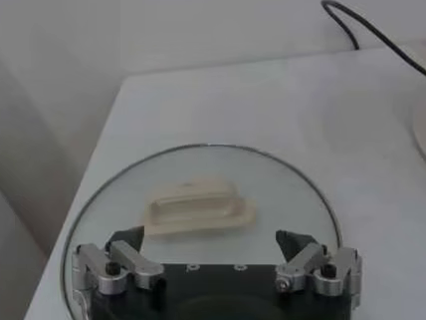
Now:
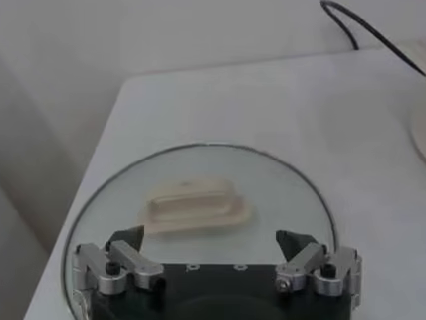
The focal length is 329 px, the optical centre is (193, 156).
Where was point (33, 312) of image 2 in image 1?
[33, 315]
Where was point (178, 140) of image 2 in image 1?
[179, 140]
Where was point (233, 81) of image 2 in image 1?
[233, 81]
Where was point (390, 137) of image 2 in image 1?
[392, 137]
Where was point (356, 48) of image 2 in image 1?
[357, 48]
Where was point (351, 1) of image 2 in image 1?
[352, 1]
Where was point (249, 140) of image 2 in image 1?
[250, 140]
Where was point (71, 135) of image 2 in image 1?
[70, 135]
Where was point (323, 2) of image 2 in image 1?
[325, 2]
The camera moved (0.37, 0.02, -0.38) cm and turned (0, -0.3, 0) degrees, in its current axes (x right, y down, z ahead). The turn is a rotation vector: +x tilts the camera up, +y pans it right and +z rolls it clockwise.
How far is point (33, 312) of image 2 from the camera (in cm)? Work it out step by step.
In image 1: (33, 315)
Lens distortion: small
With the camera's turn undone = (33, 315) rotated by (0, 0.3, 0) degrees = (35, 315)
Parallax in y = 315 − 312 = 3 px, too small to triangulate
Estimated depth ≈ 29.4 cm
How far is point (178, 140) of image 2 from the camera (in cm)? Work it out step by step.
In image 1: (179, 140)
Lens distortion: small
With the camera's turn undone = (179, 140) rotated by (0, 0.3, 0) degrees = (181, 140)
Parallax in x = 181 − 178 = 3 px, too small to triangulate
Estimated depth ≈ 47.9 cm
